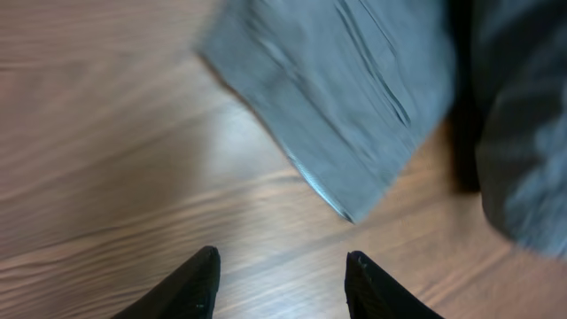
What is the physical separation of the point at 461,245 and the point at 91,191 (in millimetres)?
357

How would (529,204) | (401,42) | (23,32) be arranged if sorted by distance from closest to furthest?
1. (23,32)
2. (529,204)
3. (401,42)

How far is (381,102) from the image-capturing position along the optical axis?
27.3cm

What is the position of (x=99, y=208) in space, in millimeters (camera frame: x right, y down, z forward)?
(-140, 37, 216)

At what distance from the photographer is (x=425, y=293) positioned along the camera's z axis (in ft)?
0.991

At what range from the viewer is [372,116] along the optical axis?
272 mm

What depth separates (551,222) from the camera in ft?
0.762

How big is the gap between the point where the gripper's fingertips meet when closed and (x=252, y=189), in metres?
0.153

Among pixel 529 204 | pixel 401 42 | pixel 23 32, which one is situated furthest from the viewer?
pixel 401 42

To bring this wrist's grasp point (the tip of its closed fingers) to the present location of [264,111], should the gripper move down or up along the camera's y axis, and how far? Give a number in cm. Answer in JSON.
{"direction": "up", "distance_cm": 7.5}

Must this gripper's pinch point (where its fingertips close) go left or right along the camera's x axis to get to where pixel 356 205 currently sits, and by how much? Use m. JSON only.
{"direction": "right", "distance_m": 0.069}

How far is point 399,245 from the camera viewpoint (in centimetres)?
28.9

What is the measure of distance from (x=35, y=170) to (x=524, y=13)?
0.394 meters

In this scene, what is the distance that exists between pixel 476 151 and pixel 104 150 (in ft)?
1.091

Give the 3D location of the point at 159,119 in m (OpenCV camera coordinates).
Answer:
(-0.097, -0.032, 0.223)

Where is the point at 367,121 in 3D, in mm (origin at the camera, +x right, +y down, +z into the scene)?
(78, -36, 271)

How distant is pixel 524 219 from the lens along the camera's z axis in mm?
244

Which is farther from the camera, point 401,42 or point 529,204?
point 401,42

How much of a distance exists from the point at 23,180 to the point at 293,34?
233 millimetres

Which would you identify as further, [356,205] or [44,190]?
[356,205]

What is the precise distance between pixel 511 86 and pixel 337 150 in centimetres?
15.6

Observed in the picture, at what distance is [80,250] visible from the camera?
0.214m

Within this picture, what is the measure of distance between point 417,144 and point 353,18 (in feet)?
0.448

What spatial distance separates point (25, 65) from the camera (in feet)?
0.649

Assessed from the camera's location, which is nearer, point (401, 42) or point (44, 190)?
point (44, 190)

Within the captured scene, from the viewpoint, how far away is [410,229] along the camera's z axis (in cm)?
29.2

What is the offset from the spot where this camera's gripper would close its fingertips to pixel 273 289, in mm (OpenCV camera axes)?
(-9, 82, 161)
